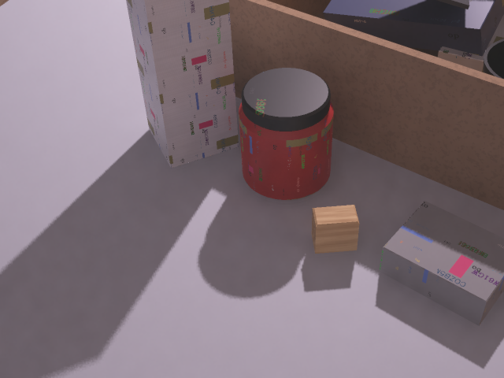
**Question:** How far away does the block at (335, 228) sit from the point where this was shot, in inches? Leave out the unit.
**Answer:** 21.9

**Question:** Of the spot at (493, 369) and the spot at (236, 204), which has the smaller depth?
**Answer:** spot at (493, 369)

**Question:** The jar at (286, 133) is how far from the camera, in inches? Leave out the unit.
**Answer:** 22.4

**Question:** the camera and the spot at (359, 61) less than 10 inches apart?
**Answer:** Nope

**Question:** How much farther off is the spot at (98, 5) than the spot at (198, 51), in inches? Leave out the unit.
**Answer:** 12.2

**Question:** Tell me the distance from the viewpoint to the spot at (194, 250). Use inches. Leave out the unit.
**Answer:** 23.0

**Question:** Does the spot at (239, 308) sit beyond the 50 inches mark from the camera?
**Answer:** Nope

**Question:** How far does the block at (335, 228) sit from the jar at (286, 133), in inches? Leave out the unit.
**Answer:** 3.5

